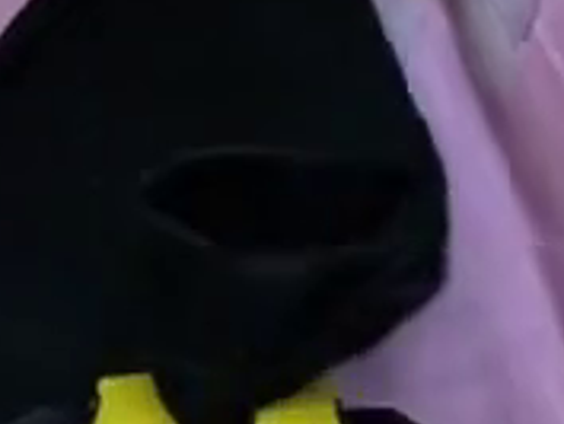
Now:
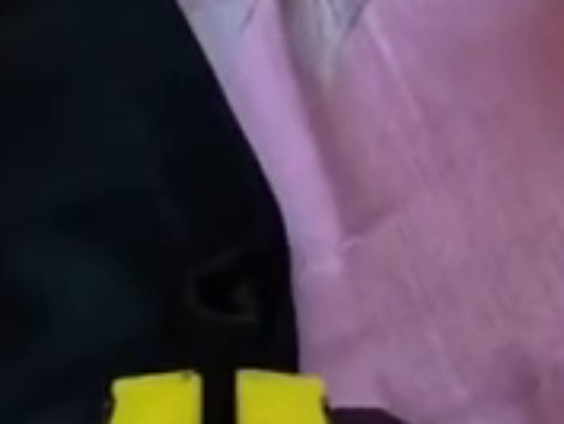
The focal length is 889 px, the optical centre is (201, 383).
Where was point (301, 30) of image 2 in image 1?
[473, 40]
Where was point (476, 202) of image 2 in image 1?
out of view
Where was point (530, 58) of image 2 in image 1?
out of view
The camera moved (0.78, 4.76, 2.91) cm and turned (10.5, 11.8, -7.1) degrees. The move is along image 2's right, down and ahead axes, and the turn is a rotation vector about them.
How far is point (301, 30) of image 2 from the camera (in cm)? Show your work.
In image 1: (473, 40)
Lens distortion: too large to triangulate
Depth by eye ≈ 21.7 cm
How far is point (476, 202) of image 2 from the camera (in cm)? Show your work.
In image 1: out of view, so can't triangulate
Depth by eye ≈ 18.1 cm
